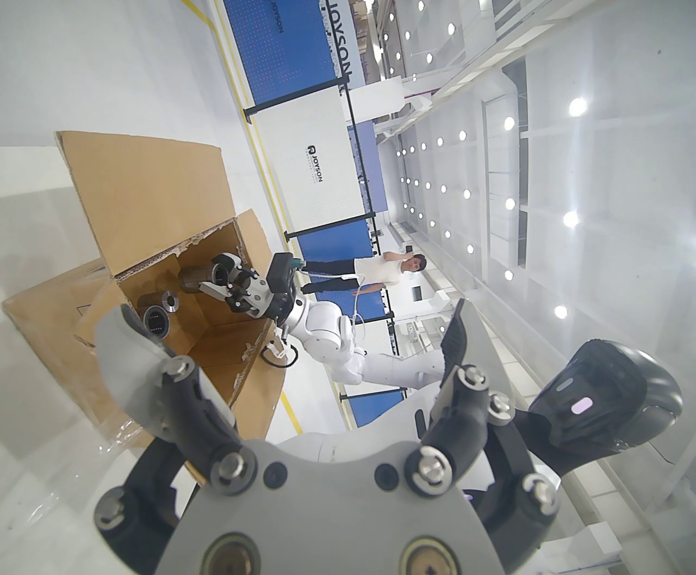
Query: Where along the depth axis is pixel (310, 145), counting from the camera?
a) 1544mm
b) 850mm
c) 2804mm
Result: c)
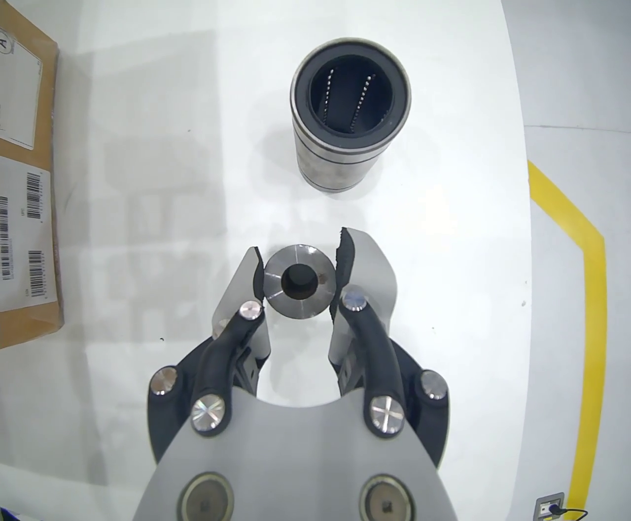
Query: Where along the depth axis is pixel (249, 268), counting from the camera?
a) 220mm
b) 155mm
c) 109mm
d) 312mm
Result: c)
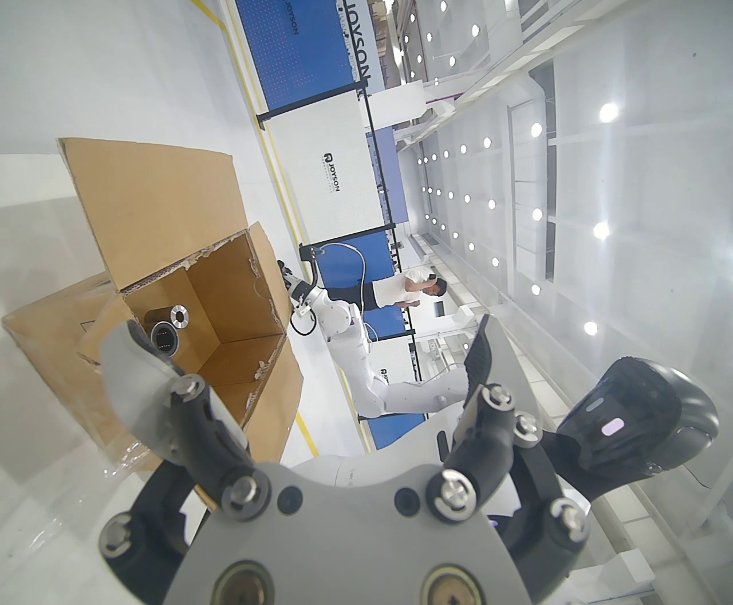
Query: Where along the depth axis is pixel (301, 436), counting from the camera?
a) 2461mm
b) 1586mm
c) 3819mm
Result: a)
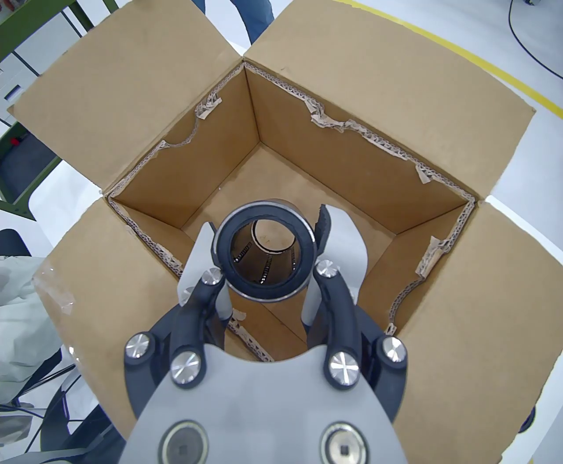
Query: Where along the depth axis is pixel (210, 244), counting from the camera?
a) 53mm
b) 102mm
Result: b)
